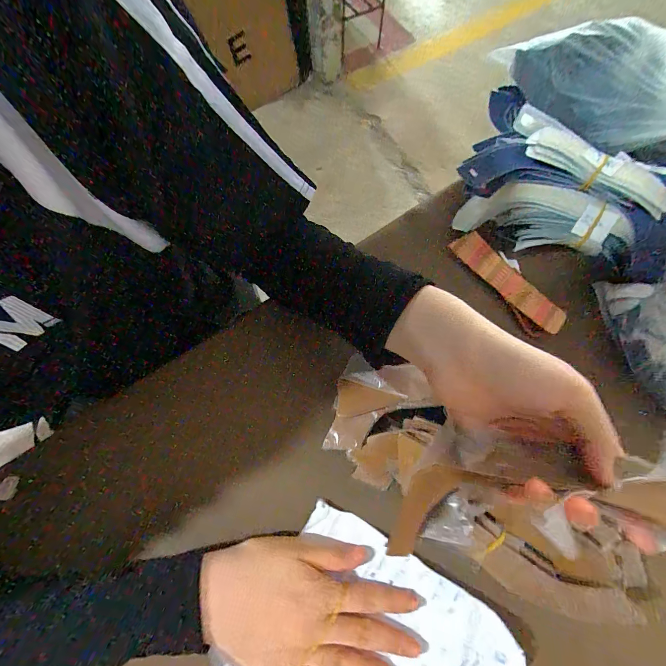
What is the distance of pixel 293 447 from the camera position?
32.8 centimetres

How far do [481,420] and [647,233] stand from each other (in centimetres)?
25.6

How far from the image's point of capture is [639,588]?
26.3cm

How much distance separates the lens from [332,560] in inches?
10.52

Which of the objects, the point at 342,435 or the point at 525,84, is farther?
the point at 525,84

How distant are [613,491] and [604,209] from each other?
0.259m

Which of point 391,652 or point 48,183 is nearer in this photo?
point 48,183

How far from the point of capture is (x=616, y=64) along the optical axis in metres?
0.292

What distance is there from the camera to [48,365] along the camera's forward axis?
28.7 centimetres

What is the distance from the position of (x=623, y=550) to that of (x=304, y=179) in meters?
0.402

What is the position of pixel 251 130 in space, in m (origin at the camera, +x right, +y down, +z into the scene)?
(-0.055, -0.137, 0.219)

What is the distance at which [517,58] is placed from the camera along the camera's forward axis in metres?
0.337

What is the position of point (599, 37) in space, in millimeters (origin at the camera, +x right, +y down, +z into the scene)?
(239, -265, 290)

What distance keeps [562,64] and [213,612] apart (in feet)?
1.805

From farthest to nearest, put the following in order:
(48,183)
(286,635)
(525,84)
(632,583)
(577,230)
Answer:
1. (525,84)
2. (577,230)
3. (632,583)
4. (286,635)
5. (48,183)

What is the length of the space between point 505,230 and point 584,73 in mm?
149

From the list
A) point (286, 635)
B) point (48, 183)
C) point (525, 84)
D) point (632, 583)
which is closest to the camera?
point (48, 183)

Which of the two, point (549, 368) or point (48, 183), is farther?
point (549, 368)

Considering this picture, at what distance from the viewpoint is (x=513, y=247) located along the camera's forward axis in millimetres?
343

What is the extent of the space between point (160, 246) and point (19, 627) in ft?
1.042

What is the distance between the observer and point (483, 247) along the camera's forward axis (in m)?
0.345

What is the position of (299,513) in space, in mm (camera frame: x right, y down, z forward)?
(-33, 176, 314)

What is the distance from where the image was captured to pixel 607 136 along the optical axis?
310 mm
